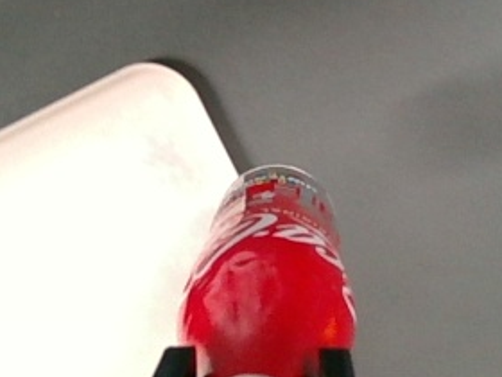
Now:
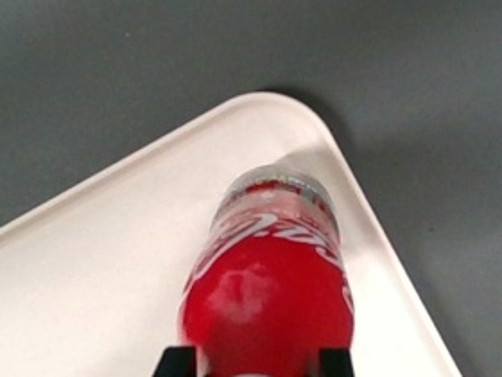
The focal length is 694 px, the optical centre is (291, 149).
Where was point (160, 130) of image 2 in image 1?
[79, 84]
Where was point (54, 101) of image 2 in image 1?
[3, 58]
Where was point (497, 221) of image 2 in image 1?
[320, 165]
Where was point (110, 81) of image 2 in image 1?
[43, 46]
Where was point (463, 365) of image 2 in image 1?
hidden
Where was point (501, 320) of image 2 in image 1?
hidden
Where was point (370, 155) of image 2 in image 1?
[230, 111]
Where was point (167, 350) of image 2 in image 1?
on the gripper
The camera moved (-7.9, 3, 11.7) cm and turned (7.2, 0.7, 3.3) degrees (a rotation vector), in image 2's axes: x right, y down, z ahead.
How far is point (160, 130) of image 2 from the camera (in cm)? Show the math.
Match in image 1: (79, 84)
Lens distortion: small
Corrected for the turn = (79, 84) rotated by (-7.2, -0.7, -3.3) degrees = (69, 184)
Disparity in x = 69 - 160 = -91 px
Pixels from centre = 69 - 291 = -222 px
Depth = (focal length * move right - pixels from centre * move ahead) / disparity = (694 * (-7.9) - (-222) * 11.7) / (-91) = (-5482.6 - (-2597.4)) / (-91) = -2885.2 / (-91) = 31.7 cm
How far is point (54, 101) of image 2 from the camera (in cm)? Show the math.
Match in image 1: (3, 58)
Lens distortion: small
Corrected for the turn = (3, 58) rotated by (-7.2, -0.7, -3.3) degrees = (-7, 162)
Disparity in x = -7 - 54 = -61 px
Pixels from centre = -7 - 291 = -298 px
Depth = (focal length * move right - pixels from centre * move ahead) / disparity = (694 * (-7.9) - (-298) * 11.7) / (-61) = (-5482.6 - (-3486.6)) / (-61) = -1996 / (-61) = 32.7 cm
